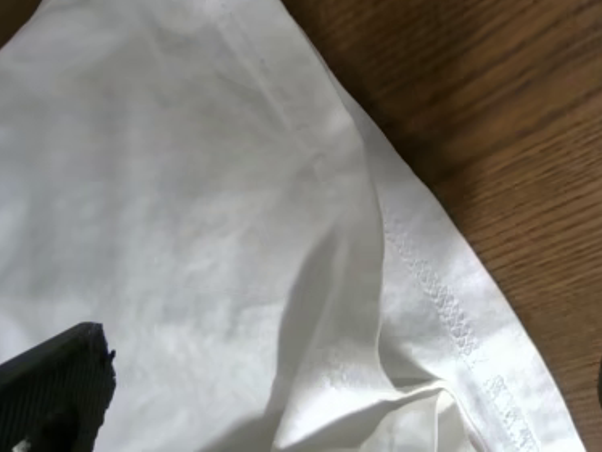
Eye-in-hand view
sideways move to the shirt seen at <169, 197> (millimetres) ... 58 left
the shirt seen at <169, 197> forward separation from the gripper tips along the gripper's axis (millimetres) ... 70
